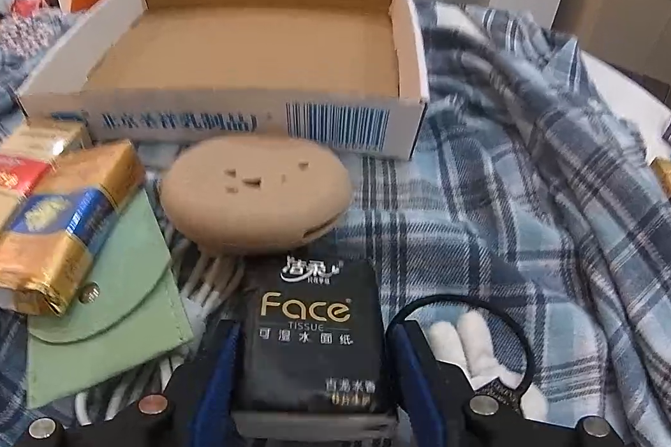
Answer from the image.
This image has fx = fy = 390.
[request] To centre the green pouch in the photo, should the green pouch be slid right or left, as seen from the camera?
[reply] right
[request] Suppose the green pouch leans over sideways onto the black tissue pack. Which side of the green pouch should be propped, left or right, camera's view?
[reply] right
